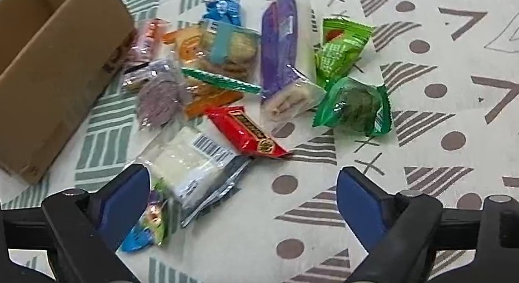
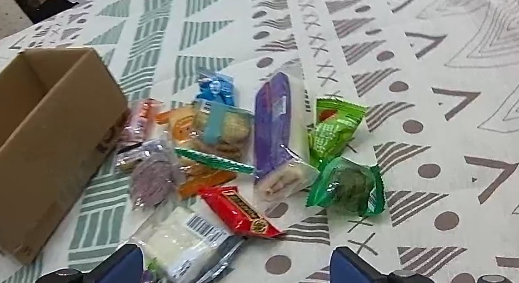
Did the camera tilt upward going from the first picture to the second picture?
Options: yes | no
yes
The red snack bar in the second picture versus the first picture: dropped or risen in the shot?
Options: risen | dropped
dropped
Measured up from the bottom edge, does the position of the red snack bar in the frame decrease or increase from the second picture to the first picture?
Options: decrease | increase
increase
